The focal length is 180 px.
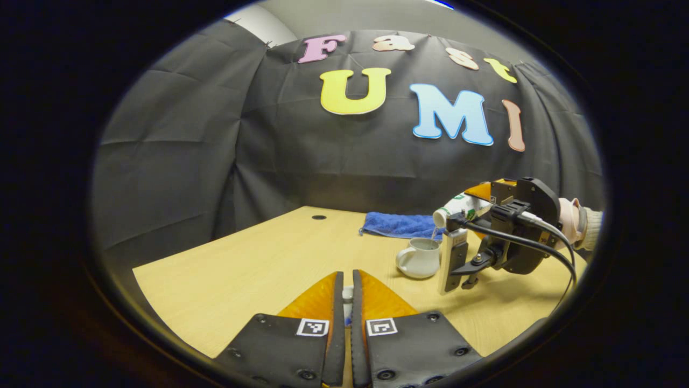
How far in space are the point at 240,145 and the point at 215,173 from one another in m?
0.234

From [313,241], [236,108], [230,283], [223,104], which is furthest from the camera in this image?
[236,108]

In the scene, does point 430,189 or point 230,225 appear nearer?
point 430,189

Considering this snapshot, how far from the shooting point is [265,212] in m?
0.868

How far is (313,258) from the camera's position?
37.2 cm

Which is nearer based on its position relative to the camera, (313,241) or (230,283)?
(230,283)

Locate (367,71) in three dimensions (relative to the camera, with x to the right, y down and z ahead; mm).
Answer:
(99, -729, 661)

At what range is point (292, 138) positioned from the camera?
78.1cm

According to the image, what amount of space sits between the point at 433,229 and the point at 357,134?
0.541 metres

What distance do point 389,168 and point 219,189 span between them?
33.70 inches

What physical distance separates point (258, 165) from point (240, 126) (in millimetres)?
312

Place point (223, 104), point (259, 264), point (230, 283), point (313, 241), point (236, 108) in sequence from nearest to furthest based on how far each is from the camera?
point (230, 283), point (259, 264), point (313, 241), point (223, 104), point (236, 108)

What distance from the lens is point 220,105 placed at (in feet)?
1.978

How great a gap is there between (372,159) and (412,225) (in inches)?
14.43

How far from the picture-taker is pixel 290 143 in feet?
2.583

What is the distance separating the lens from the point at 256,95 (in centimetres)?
74.4

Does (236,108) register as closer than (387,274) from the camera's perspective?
No

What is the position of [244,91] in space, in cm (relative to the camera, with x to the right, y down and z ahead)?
(-63.2, -73.1, 71.2)

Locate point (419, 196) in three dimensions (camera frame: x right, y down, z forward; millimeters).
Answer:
(311, -7, 726)

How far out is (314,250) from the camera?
1.370ft

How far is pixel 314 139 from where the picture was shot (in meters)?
0.767

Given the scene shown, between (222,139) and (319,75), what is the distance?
25.70 inches

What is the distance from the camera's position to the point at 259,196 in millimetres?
847
